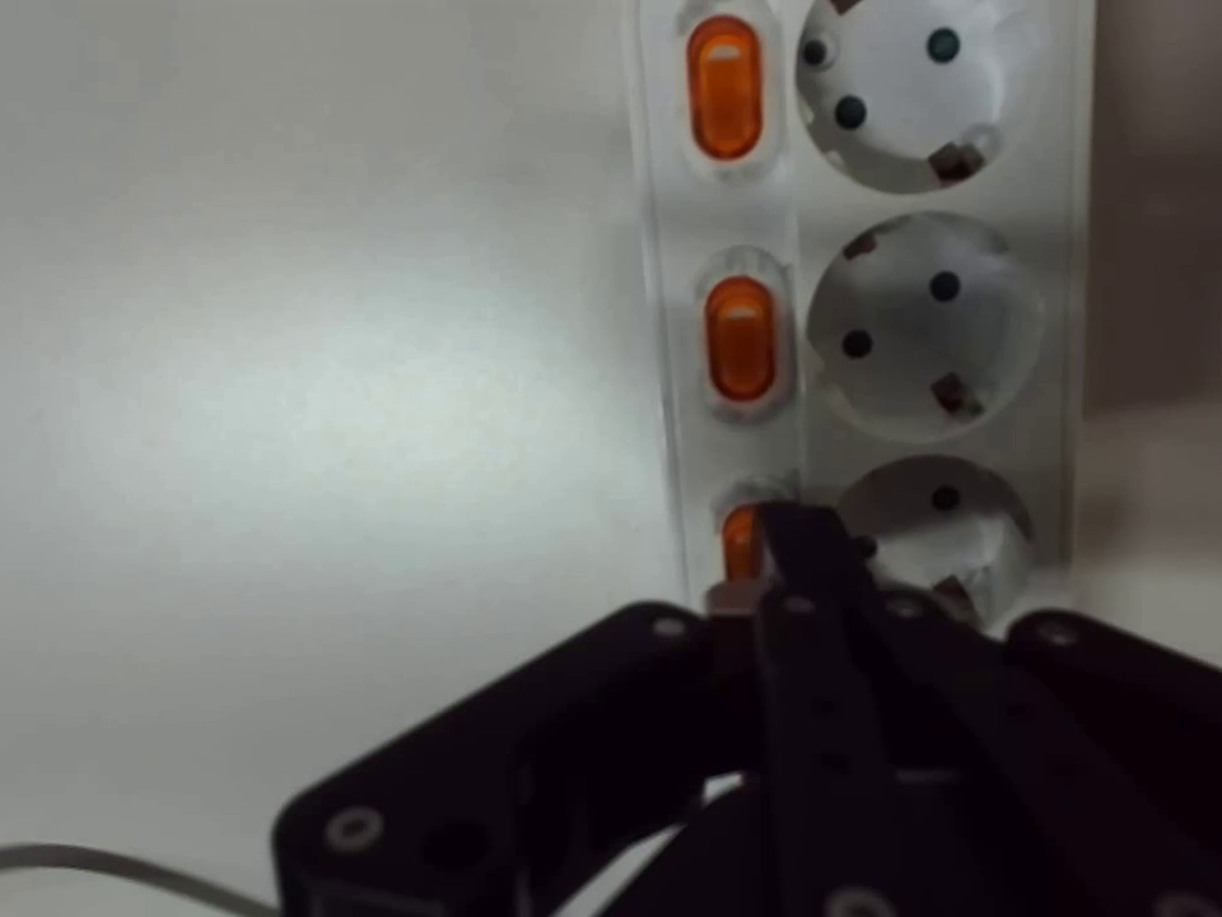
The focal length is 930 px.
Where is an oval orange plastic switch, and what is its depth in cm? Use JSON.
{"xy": [726, 52], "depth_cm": 15.3}
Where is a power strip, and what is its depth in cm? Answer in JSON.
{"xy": [862, 129], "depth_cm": 16.6}
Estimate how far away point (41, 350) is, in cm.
22.0
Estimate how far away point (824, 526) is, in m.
0.157
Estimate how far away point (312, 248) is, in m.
0.208
